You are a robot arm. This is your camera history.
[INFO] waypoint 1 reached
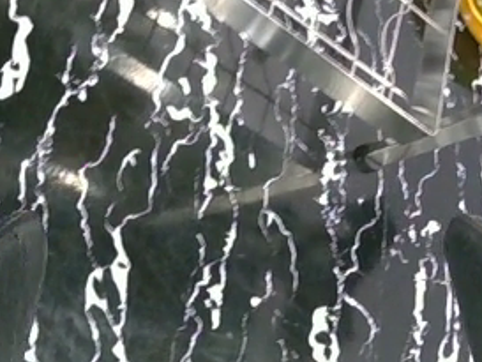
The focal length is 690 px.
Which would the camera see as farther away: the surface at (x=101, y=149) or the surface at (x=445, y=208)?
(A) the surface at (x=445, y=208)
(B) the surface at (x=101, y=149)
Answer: A
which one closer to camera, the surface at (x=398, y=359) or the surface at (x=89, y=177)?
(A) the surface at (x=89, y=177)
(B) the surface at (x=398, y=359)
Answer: A
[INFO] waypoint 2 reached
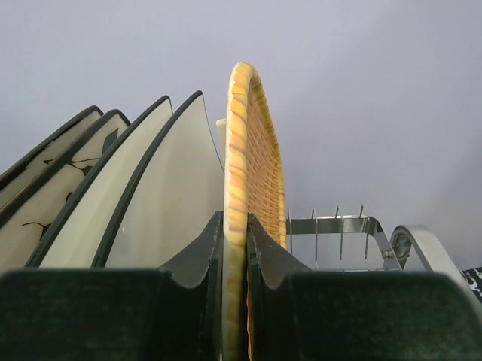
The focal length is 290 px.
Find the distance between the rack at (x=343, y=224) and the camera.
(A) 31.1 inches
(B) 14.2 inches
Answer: B
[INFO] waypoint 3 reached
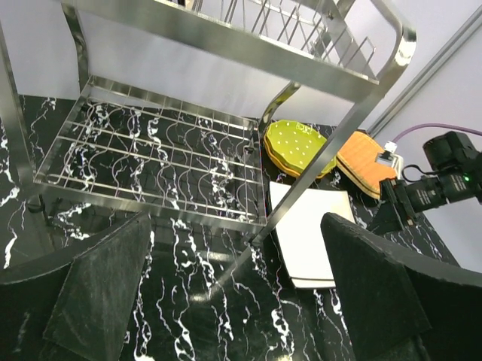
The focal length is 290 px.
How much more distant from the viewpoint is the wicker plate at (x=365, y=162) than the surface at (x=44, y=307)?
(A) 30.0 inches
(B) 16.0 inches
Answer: A
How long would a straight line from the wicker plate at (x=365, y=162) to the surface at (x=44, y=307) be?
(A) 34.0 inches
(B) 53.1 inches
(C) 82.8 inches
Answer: A
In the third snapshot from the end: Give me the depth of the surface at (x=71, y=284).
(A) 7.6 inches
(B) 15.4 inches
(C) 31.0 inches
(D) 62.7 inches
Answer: B
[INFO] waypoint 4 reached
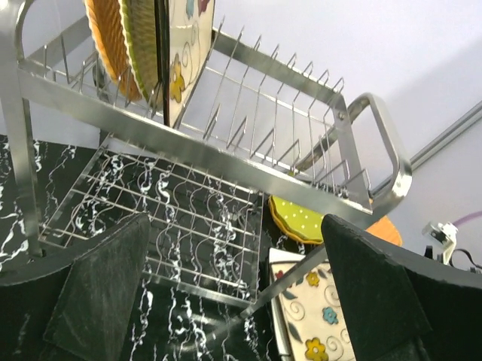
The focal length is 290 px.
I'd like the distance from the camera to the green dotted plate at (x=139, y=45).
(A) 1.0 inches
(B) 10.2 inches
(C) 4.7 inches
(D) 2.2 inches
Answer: B
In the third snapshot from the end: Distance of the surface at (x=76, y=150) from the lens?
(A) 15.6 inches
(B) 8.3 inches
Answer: B
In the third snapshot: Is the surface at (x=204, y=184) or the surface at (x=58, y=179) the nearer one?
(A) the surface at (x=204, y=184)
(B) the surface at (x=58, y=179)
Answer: B
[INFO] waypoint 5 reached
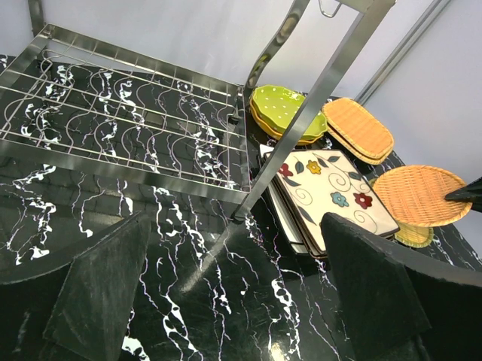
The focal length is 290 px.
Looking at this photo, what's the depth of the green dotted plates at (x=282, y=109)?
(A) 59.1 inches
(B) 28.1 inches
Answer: B
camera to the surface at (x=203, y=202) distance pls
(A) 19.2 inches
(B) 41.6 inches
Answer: A
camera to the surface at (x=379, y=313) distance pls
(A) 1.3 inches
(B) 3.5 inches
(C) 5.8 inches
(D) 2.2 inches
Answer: B
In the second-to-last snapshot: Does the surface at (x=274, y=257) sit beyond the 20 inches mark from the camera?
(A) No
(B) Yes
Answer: B
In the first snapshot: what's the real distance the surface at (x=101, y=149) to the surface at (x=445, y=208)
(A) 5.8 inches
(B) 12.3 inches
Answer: B
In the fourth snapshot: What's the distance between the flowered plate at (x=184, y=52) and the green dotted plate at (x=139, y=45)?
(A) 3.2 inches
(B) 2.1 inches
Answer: A
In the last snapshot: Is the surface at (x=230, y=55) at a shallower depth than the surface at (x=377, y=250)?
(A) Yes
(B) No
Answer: B
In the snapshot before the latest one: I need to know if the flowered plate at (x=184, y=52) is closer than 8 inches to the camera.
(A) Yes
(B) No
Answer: B
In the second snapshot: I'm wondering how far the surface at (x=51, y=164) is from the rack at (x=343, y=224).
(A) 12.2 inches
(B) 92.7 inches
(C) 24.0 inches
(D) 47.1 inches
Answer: A
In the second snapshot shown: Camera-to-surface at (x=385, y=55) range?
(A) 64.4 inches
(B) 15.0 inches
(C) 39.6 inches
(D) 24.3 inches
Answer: B
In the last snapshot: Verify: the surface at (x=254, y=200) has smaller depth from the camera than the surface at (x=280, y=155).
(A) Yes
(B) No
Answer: B
